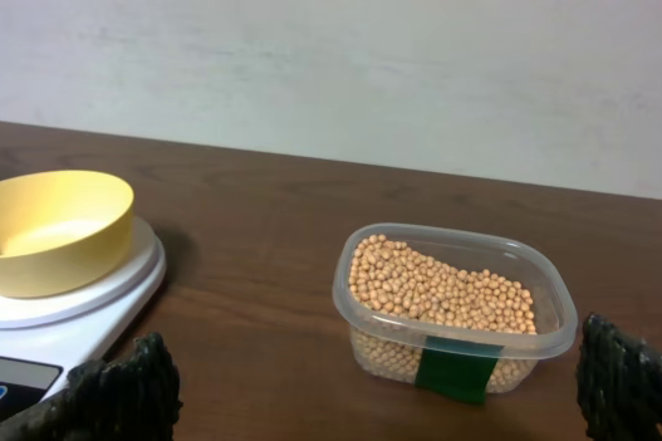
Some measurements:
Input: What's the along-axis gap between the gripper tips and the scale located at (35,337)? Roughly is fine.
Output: Around 6 inches.
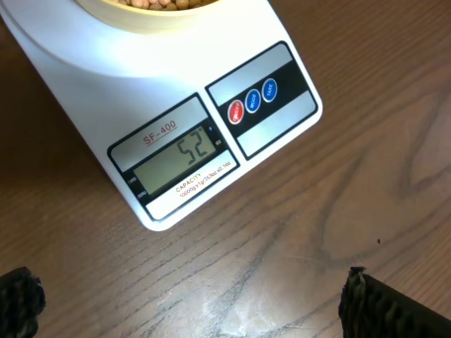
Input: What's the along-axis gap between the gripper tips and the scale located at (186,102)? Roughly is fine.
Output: Around 5 inches.
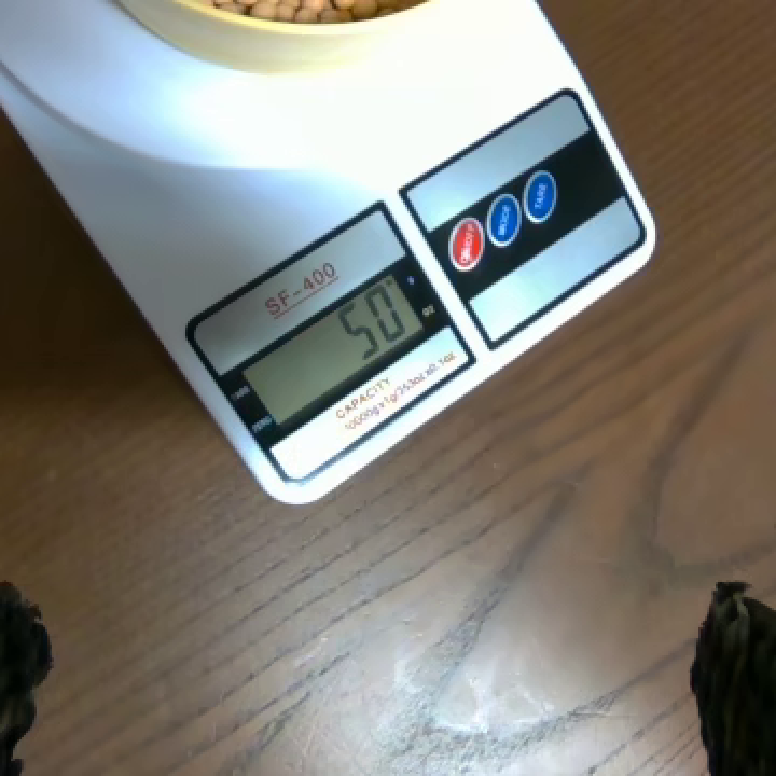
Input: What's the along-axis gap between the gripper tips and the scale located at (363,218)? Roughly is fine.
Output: Around 5 inches.
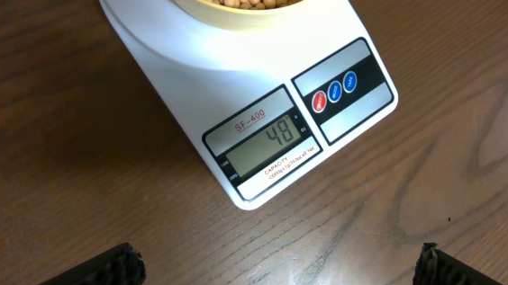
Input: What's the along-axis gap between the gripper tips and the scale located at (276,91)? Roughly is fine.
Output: Around 5 inches.
